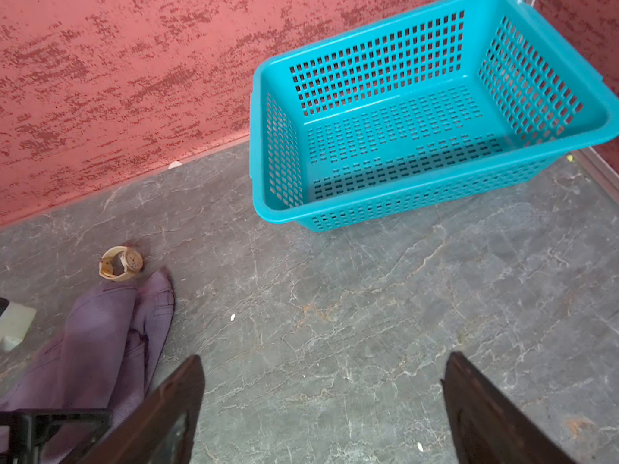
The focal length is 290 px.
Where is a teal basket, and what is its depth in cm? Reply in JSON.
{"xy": [426, 109], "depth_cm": 44.1}
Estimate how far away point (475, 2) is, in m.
0.382
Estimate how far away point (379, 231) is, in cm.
36.9
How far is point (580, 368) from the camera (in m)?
0.259
